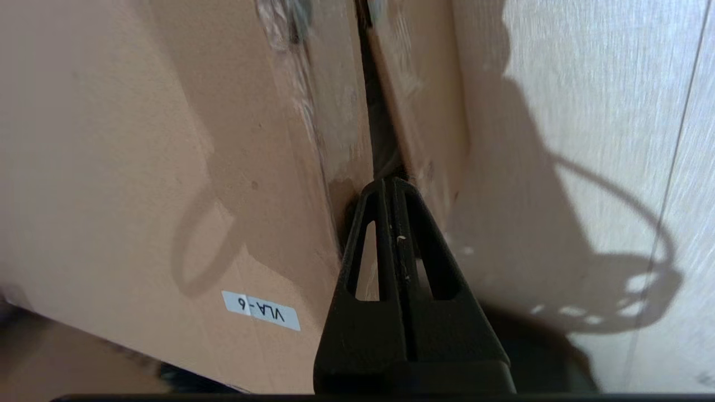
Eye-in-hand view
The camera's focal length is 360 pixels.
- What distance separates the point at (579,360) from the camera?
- about 450 millimetres
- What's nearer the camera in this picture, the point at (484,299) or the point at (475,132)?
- the point at (475,132)
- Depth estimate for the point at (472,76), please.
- about 261 millimetres
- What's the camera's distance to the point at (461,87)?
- about 261 millimetres
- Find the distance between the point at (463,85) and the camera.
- about 267 millimetres
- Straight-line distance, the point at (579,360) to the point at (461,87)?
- about 398 millimetres
